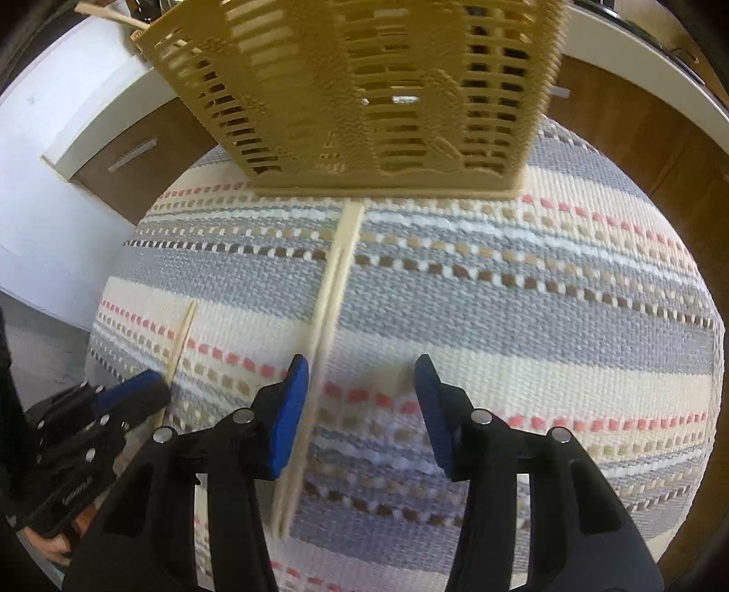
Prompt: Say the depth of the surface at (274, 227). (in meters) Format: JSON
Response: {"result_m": 0.173}

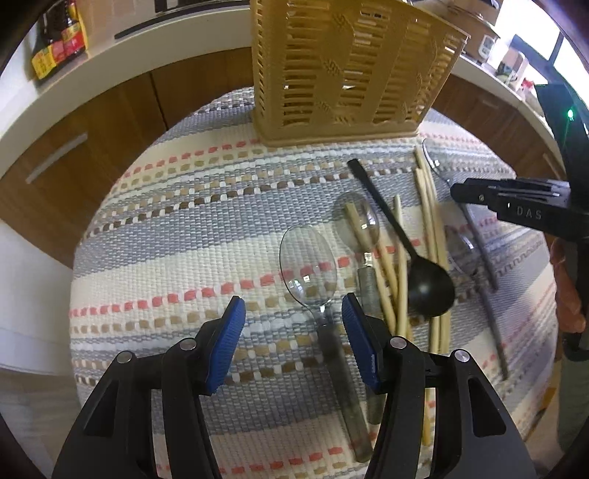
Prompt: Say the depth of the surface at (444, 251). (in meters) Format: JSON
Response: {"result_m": 0.159}

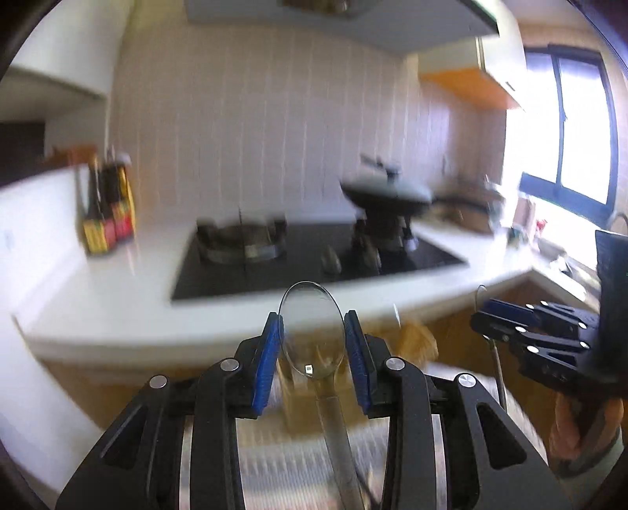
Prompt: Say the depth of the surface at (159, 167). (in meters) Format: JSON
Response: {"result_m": 0.655}

